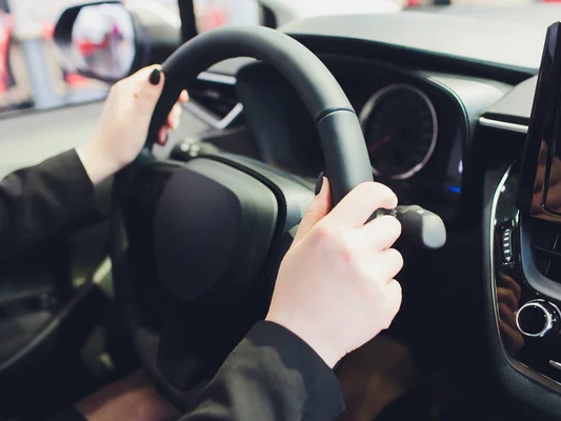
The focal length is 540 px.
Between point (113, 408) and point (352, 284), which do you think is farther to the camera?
point (113, 408)

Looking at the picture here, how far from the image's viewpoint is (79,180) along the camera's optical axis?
0.74 m

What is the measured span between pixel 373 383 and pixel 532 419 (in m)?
0.34

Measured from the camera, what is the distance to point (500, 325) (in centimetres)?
61

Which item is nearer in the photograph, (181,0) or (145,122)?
(145,122)

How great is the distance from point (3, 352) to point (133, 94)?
452 mm

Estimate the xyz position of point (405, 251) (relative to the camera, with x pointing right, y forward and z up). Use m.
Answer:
(0.18, 0.79, -0.06)

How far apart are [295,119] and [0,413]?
0.70 meters

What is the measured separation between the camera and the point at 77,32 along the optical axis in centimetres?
111

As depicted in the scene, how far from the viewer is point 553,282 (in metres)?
0.59

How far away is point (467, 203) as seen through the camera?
757mm

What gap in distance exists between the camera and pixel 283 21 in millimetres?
1327

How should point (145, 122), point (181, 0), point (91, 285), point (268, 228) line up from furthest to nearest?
point (181, 0) > point (91, 285) > point (145, 122) > point (268, 228)

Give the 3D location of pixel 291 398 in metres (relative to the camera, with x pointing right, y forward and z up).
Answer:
(0.01, 0.42, -0.14)

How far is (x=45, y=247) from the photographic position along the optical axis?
91 cm

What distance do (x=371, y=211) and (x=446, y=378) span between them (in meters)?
0.64

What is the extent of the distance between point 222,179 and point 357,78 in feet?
1.30

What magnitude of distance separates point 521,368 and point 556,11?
2.46ft

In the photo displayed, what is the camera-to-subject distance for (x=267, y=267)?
2.06ft

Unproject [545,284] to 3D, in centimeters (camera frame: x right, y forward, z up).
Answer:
(29, 59, -8)

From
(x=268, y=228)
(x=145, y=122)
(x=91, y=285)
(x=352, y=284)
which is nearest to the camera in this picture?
(x=352, y=284)

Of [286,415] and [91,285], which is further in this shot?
[91,285]

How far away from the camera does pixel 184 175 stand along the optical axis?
70 centimetres
